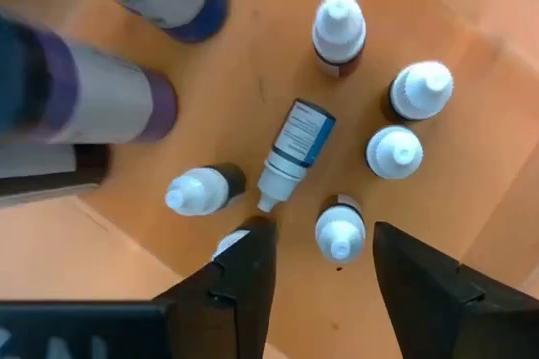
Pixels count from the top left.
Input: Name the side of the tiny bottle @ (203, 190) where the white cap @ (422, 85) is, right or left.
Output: right
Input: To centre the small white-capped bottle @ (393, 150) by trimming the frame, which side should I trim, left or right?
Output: left
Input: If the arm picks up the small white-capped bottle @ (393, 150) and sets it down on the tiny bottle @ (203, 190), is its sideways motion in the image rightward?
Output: no
